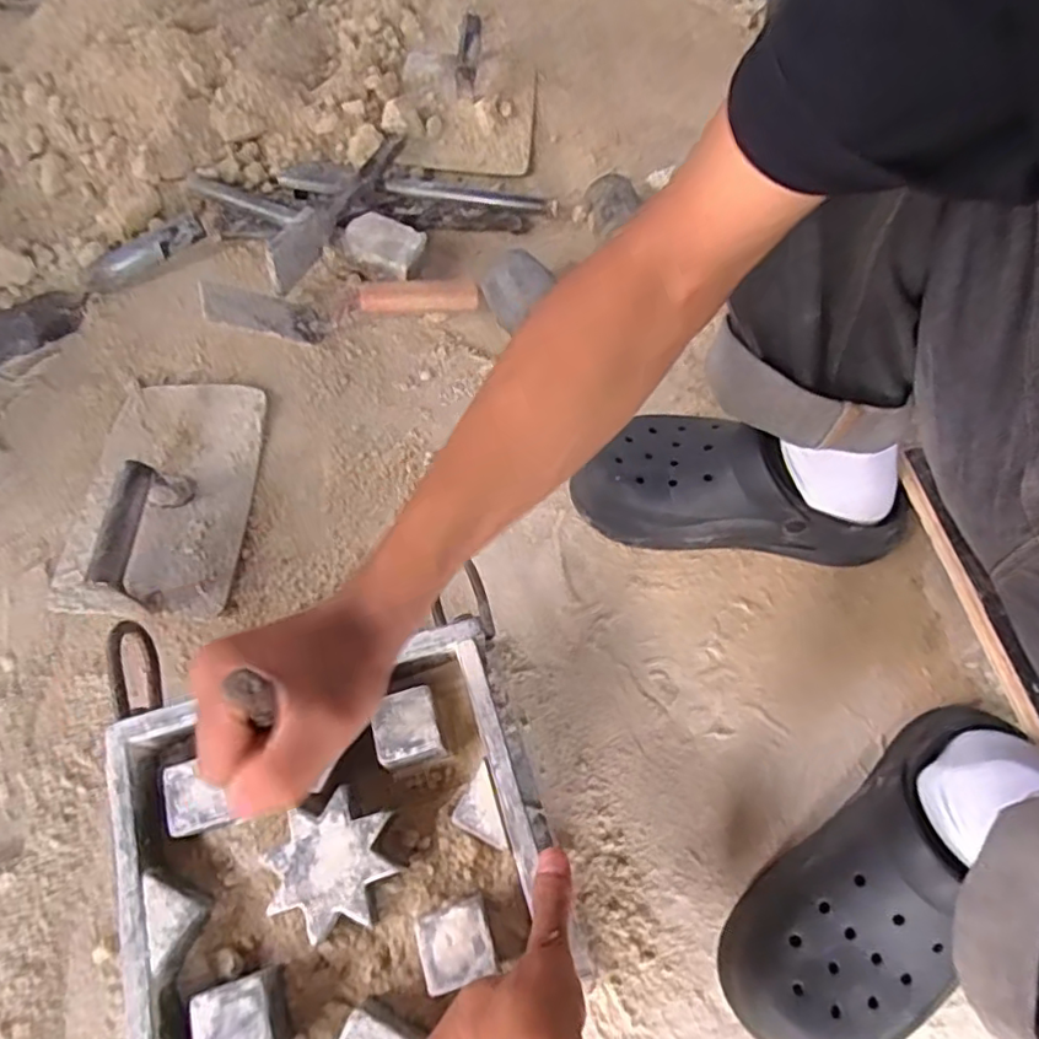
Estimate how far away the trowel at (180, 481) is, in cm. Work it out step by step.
Edges: (159, 385), (159, 613)
Physical span ≈ 19.0 cm
Apparent span = 613 − 385 = 228 px
Focal length ≈ 720 px
Distance from the camera = focal length × physical span ÷ apparent span = 720 × 19.0 ÷ 228 = 60.0 cm
